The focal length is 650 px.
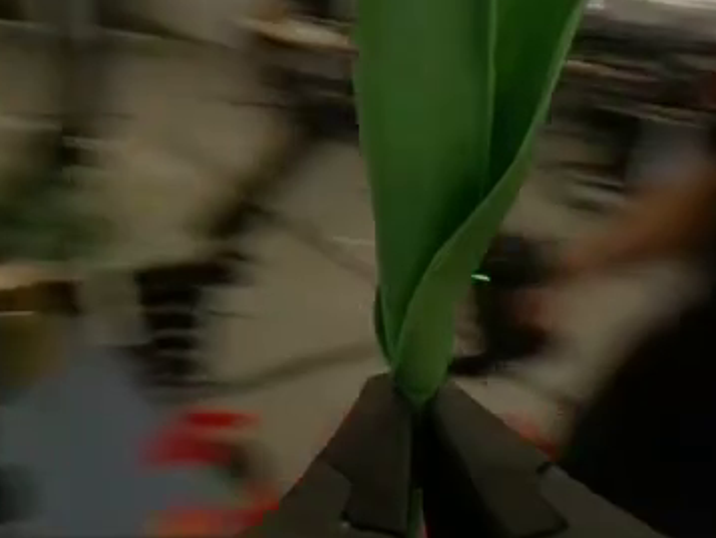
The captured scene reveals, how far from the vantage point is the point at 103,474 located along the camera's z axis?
2.240ft

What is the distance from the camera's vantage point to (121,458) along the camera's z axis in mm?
709

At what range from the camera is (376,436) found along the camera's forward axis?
8.0 centimetres

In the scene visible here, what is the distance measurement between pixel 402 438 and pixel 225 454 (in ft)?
2.33

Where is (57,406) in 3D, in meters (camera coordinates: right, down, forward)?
(-0.357, 0.163, 0.764)

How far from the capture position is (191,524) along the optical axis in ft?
2.11

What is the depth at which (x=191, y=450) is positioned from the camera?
73.9 cm

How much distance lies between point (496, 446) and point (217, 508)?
25.75 inches

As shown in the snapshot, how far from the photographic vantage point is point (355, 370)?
2591 mm

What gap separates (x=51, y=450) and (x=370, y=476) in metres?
0.73

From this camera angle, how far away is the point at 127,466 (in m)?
0.70

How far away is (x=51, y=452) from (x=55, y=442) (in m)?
0.02

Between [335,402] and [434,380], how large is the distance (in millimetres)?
2316

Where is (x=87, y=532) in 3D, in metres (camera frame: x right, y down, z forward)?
(-0.260, 0.254, 0.612)

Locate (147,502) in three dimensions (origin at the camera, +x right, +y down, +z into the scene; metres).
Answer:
(-0.217, 0.241, 0.659)

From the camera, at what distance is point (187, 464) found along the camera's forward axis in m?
0.72

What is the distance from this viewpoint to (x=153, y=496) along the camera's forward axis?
0.67m

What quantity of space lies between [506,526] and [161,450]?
732 mm
